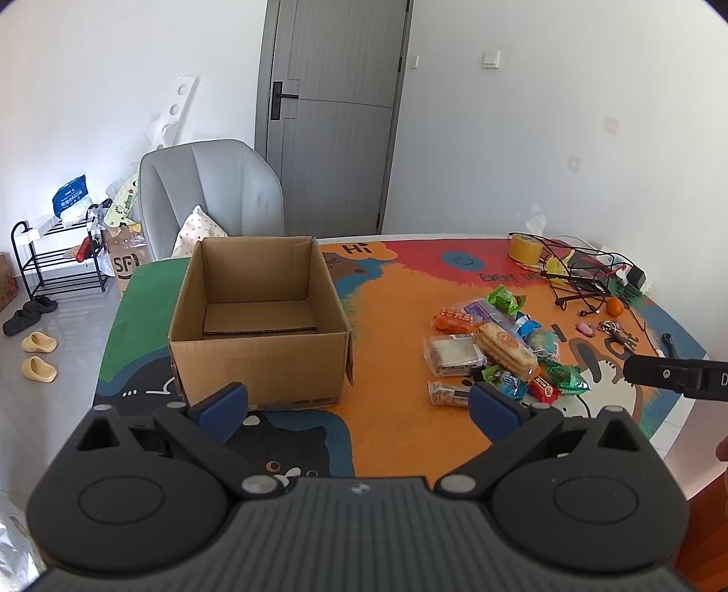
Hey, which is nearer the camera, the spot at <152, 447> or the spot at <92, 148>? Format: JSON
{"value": "spot at <152, 447>"}
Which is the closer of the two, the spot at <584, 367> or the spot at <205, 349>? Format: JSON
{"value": "spot at <205, 349>"}
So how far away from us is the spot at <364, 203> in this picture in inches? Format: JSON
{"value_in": 85.7}
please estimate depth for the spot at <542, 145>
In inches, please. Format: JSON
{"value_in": 38.8}
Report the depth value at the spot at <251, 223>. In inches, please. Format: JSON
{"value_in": 39.3}
